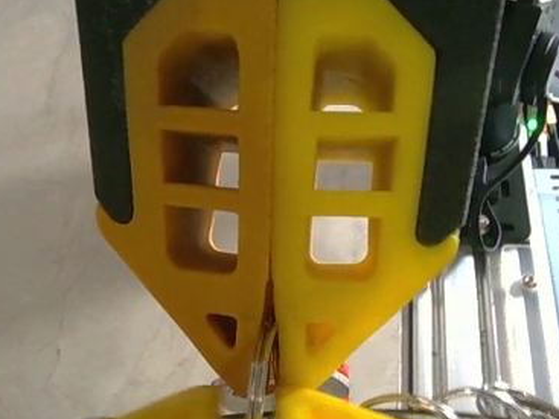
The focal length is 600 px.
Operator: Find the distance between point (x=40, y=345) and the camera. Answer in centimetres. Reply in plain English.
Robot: Point (x=40, y=345) has a depth from the camera of 42.3 centimetres.
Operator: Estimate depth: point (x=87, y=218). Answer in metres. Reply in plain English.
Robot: The distance between the lens and point (x=87, y=218) is 0.488 metres.
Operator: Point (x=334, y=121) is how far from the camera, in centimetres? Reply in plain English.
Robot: From where the picture was taken, point (x=334, y=121) is about 7.6 centimetres away.
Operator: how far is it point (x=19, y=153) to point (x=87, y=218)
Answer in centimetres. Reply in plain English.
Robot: Measured in 3D, the distance from point (x=19, y=153) to point (x=87, y=218) is 11.8 centimetres.
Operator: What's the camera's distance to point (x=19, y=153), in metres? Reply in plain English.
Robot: The camera sees point (x=19, y=153) at a depth of 0.543 metres.
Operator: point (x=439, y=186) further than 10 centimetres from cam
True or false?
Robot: false
